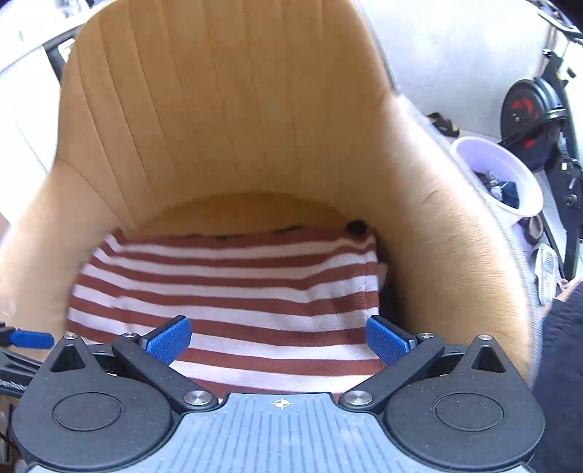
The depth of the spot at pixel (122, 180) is 14.2 inches.
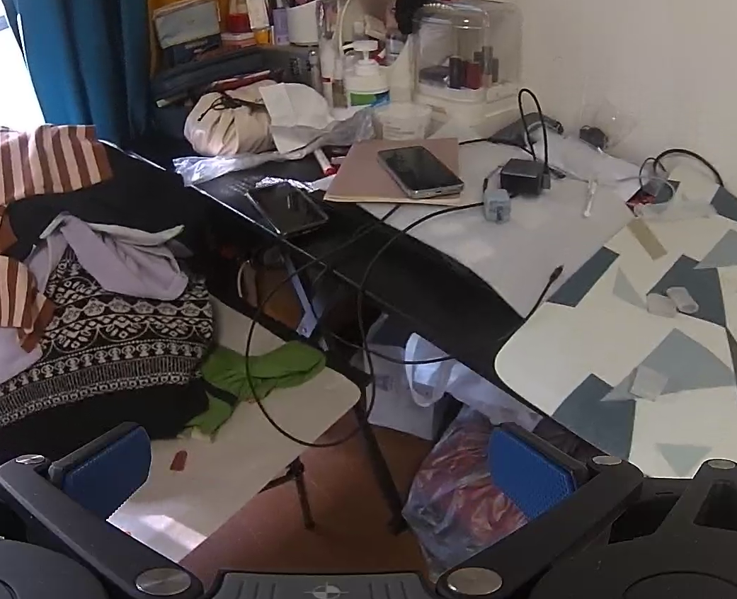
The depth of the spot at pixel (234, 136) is 35.8 inches.
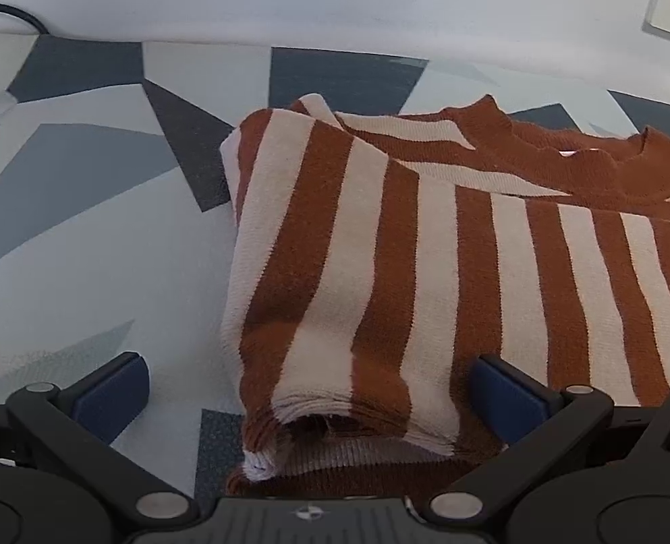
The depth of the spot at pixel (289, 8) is 12.6 inches.
